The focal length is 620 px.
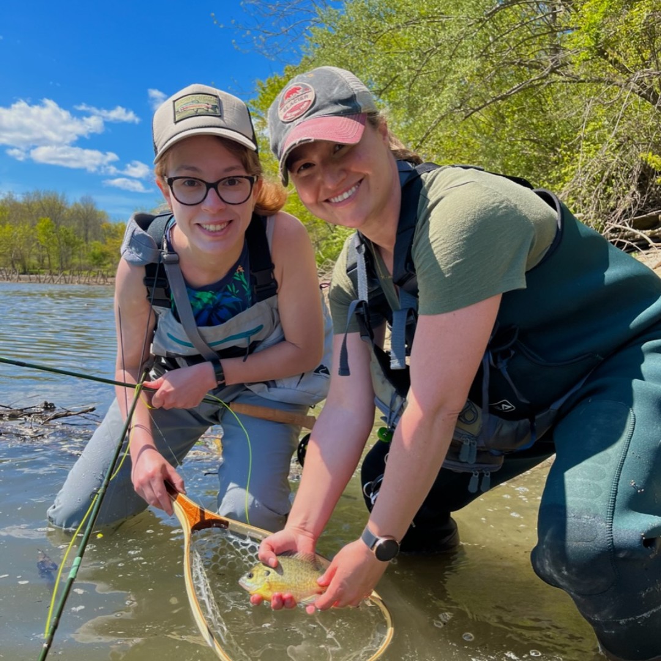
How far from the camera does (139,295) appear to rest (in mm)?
2867

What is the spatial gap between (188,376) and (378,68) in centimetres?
861

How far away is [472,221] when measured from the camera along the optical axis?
1716 millimetres

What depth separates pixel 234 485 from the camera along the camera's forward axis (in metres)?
2.75

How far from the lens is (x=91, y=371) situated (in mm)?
7535

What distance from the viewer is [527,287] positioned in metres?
1.95

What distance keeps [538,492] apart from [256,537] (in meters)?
1.75

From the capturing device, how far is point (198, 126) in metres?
2.49

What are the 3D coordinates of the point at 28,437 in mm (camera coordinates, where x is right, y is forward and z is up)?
(-2117, 4375, -749)

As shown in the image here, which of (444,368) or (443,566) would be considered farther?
(443,566)

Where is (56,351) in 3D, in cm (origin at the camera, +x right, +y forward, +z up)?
(-416, 945, -31)

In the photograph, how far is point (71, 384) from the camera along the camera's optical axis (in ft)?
21.4

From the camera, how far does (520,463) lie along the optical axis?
8.10 feet

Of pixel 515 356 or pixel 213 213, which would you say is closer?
pixel 515 356

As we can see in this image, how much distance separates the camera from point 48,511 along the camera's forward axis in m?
3.04

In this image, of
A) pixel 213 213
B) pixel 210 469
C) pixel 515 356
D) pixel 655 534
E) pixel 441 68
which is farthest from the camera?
pixel 441 68

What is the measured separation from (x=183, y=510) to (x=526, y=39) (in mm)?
9311

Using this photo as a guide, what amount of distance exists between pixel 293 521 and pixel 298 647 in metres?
0.40

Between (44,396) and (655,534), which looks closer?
(655,534)

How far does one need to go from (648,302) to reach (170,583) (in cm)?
206

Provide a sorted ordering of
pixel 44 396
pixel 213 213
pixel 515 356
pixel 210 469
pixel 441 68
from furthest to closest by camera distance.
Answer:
pixel 441 68 > pixel 44 396 > pixel 210 469 > pixel 213 213 > pixel 515 356

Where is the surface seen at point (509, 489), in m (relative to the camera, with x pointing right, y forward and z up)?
(0.97, 3.39, -0.87)

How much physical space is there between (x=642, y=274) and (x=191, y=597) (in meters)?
1.73
